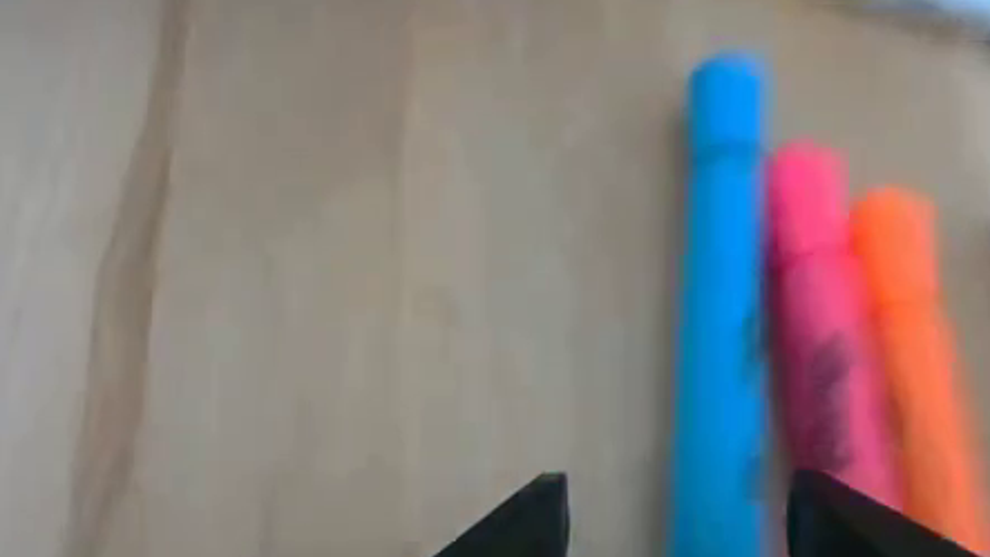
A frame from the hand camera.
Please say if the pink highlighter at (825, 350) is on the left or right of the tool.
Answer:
right
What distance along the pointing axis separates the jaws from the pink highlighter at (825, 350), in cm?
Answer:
3.6
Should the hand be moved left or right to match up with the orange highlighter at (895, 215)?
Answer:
right
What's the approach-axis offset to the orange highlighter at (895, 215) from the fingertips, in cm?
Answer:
6.0
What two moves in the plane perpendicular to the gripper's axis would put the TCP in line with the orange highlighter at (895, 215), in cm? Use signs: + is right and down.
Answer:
5.2, -3.4
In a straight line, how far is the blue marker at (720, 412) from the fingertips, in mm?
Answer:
27
